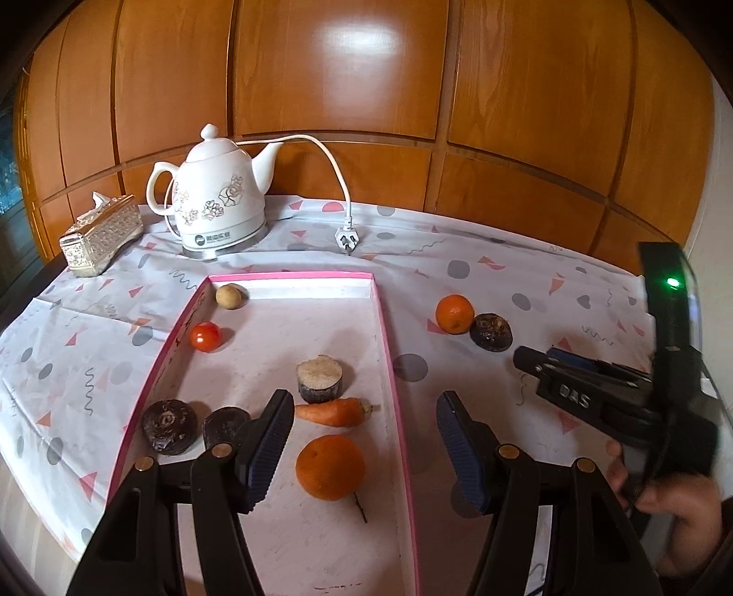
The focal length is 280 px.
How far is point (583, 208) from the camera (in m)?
0.40
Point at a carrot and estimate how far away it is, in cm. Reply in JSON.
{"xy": [335, 411], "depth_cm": 17.9}
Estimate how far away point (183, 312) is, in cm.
22.5
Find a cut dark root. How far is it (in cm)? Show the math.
Pixel: (320, 381)
Endpoints: (317, 357), (323, 402)
Apparent size = sqrt((323 - 317)^2 + (402 - 357)^2) = 45 px
Physical size ≈ 3.3 cm
Distance = focal length * physical size / apparent size = 280 * 3.3 / 45 = 20.5 cm
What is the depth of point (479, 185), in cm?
42.5
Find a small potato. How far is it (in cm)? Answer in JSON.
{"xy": [229, 297], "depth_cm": 26.5}
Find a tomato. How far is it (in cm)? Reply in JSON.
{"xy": [206, 337], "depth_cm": 21.8}
